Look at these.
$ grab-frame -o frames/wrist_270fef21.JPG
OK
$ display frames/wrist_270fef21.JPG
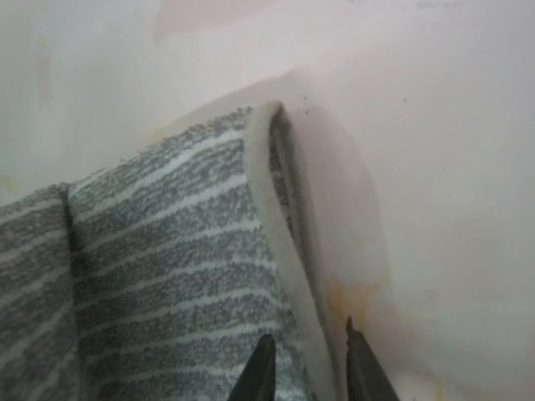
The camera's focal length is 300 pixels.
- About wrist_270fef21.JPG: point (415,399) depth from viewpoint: 94 mm
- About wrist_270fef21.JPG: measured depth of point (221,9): 113 mm
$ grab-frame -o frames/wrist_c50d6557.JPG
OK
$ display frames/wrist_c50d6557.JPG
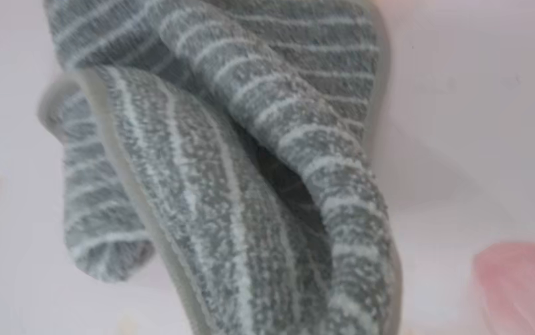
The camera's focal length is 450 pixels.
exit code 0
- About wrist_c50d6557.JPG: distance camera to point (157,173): 141 mm
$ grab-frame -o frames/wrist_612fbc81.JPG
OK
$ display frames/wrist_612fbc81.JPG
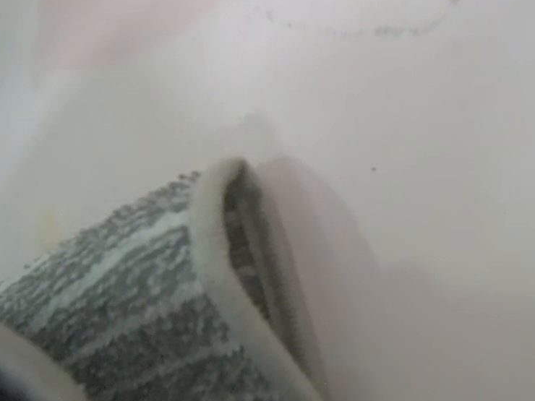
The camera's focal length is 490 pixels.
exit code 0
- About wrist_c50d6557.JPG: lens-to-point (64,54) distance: 248 mm
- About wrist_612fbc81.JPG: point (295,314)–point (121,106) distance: 70 mm
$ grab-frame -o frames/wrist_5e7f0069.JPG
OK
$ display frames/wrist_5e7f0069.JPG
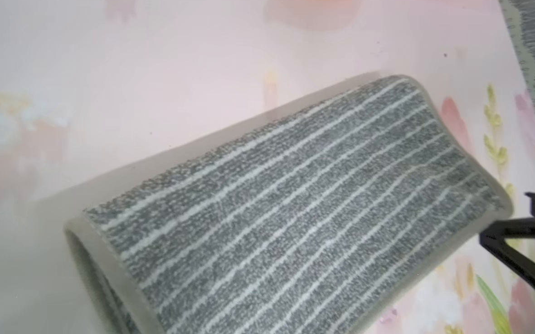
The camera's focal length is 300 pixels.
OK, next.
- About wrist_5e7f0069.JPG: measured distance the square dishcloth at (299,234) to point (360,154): 75 mm
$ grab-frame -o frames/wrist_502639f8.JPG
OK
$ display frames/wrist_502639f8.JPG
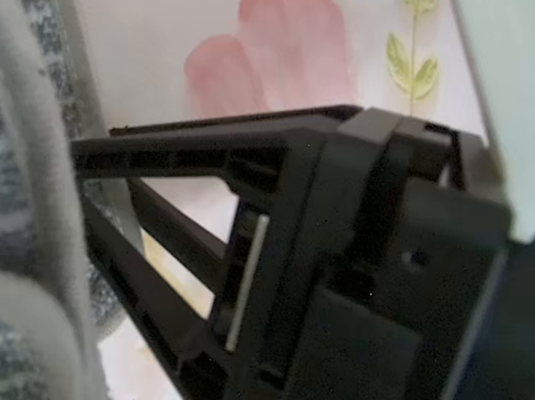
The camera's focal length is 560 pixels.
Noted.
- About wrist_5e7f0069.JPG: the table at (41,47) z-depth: 143 mm
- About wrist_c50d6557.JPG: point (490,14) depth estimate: 208 mm
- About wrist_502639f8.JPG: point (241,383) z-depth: 132 mm
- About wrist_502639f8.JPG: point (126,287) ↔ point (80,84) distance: 64 mm
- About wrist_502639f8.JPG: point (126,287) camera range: 147 mm
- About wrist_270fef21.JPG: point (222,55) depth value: 116 mm
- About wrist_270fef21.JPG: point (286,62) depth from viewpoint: 101 mm
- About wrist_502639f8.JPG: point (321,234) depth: 122 mm
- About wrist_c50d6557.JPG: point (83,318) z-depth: 252 mm
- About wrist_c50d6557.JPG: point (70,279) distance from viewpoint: 257 mm
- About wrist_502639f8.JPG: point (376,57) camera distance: 307 mm
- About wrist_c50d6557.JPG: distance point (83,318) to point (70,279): 21 mm
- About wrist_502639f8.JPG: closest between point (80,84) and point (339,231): Point (339,231)
